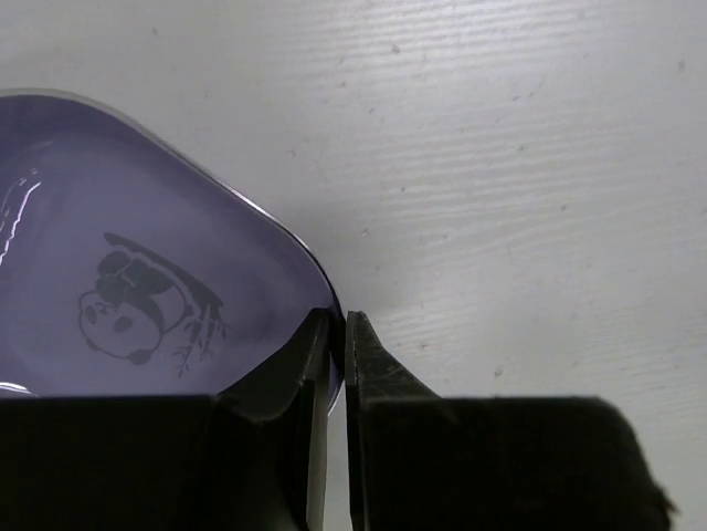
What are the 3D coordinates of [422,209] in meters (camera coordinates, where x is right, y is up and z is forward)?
(0.024, 0.023, 0.157)

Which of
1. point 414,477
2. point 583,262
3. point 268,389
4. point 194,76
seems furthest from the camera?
point 583,262

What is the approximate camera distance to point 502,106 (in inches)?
5.82

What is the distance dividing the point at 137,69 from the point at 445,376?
0.16m

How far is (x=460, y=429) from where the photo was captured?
0.03 metres

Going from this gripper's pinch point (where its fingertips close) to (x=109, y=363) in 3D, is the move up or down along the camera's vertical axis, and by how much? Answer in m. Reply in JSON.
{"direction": "down", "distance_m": 0.019}

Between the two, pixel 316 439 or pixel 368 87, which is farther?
pixel 368 87

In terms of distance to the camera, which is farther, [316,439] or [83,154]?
[83,154]

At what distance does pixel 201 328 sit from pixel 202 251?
30mm

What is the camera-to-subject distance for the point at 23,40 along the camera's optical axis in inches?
5.52

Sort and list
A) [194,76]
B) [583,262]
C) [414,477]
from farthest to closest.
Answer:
[583,262]
[194,76]
[414,477]

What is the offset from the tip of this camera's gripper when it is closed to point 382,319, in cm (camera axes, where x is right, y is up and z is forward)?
(1.6, -0.2, 2.0)

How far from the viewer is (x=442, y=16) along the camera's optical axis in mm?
140

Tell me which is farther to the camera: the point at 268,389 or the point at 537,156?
the point at 537,156

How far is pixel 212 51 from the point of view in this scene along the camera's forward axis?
14.2 cm

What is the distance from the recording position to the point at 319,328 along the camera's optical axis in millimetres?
123

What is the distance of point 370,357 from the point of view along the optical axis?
0.10 m

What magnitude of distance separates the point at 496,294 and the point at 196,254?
11.4 cm

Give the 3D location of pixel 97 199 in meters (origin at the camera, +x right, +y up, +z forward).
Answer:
(-0.090, 0.025, 0.149)

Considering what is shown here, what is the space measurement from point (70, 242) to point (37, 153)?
32 mm

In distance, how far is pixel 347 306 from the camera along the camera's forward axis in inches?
6.60

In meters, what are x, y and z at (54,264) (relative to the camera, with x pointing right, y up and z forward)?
(-0.109, 0.002, 0.155)

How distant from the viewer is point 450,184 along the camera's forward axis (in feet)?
0.51

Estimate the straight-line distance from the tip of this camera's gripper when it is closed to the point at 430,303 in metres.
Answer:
0.04

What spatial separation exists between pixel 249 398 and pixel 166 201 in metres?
0.10

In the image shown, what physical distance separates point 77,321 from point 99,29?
0.10 metres

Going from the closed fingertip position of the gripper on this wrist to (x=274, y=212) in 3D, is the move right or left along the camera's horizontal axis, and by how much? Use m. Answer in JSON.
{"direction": "left", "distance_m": 0.024}
